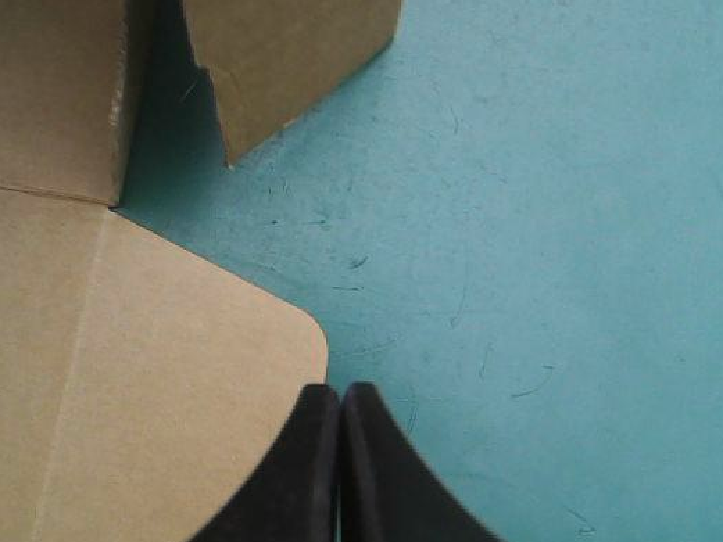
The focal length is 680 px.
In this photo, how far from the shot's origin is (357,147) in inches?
11.41

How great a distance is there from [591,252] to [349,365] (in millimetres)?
113

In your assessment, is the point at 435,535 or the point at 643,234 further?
the point at 643,234

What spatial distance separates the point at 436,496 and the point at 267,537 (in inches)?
0.85

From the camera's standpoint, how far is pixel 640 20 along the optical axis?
1.014ft

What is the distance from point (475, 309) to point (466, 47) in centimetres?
11.4

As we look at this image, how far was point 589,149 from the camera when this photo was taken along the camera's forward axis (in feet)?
0.984

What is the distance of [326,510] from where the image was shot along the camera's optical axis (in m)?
0.083

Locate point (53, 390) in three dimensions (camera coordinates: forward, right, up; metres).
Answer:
(0.266, -0.120, -0.047)

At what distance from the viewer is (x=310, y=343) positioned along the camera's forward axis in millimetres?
278

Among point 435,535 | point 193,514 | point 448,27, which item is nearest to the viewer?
point 435,535

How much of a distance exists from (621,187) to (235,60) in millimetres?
180

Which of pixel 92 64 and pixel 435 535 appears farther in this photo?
pixel 92 64

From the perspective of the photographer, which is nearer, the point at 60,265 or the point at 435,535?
the point at 435,535

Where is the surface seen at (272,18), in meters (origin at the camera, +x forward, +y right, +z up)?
(0.201, -0.026, 0.075)

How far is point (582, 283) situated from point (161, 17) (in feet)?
0.690

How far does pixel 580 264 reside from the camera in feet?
0.965

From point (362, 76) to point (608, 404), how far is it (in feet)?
0.559

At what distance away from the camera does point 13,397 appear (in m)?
0.264

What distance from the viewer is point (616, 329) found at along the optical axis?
0.960 feet

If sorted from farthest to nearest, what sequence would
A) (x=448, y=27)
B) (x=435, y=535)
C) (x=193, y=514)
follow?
(x=448, y=27)
(x=193, y=514)
(x=435, y=535)

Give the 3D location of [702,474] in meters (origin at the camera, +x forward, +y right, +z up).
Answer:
(0.290, 0.138, -0.083)

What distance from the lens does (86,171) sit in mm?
276
